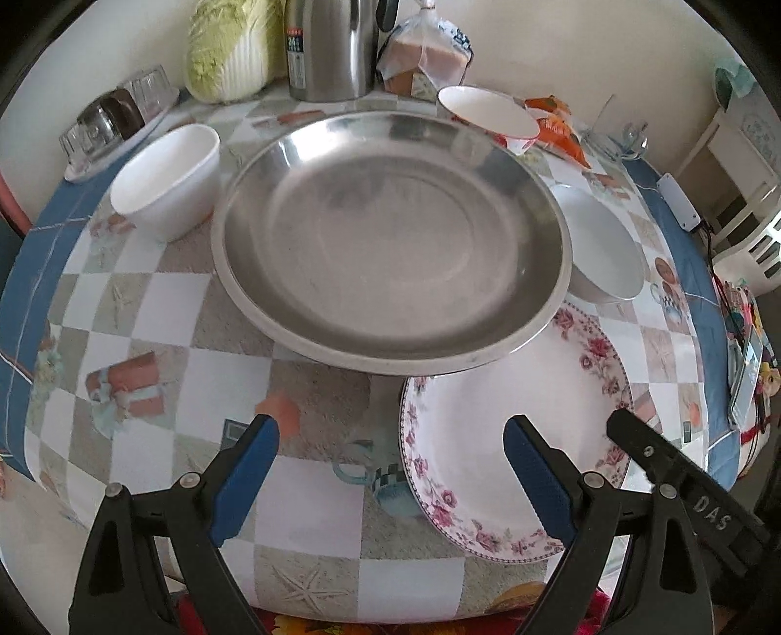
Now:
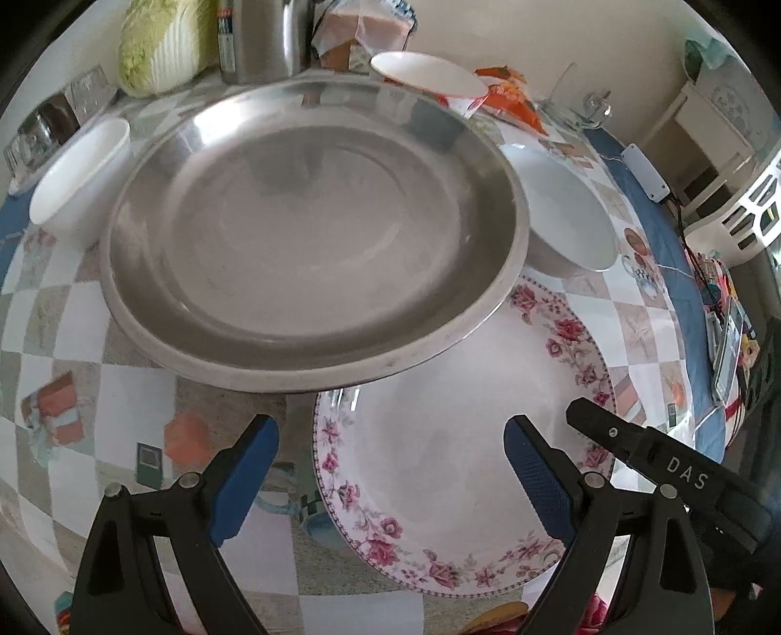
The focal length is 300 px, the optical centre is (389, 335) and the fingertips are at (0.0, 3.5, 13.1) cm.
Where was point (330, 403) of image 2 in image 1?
[413, 390]
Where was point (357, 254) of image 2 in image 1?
[436, 274]
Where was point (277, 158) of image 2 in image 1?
[364, 181]
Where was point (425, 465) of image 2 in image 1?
[479, 449]
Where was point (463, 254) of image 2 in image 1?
[519, 284]
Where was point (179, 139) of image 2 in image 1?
[278, 154]
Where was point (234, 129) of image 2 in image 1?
[328, 151]
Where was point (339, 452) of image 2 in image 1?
[416, 431]
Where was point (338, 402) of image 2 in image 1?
[418, 391]
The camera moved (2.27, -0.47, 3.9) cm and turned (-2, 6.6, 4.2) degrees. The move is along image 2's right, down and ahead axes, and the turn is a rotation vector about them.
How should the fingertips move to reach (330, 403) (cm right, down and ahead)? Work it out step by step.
In image 1: (413, 390)
Lens distortion: small
Corrected for the turn = (413, 390) rotated by (2, -6.6, -4.2) degrees = (382, 378)
Parallax in x = 382 - 330 = 52 px
Pixels from centre = 382 - 389 = -7 px
Depth = (focal length * move right - pixels from centre * move ahead) / parallax = (300 * 2.27 - (-7) * 3.9) / 52 = (681 - (-27.3)) / 52 = 708.3 / 52 = 13.6 cm
Right of the camera = (x - centre x) * depth / focal length = (330 - 389) * 13.6 / 300 = -2.7 cm
Down from the camera = (y - centre y) * depth / focal length = (403 - 335) * 13.6 / 300 = 3.1 cm
Offset = (right, down, depth) - fingertips = (-2.7, 3.1, 13.6) - (0.0, 3.5, 13.1) = (-2.7, -0.4, 0.5) cm
Would closing now pinch that exact spot? maybe
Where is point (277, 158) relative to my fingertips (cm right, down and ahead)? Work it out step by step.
In image 1: (364, 181)
Lens distortion: too large to triangulate
Depth ~ 16.5 cm
Right of the camera ~ -7.5 cm
Down from the camera ~ -11.9 cm
Offset = (right, down, depth) - fingertips = (-7.5, -11.9, 16.5) - (0.0, 3.5, 13.1) = (-7.5, -15.4, 3.4) cm
Would closing now pinch that exact spot? no
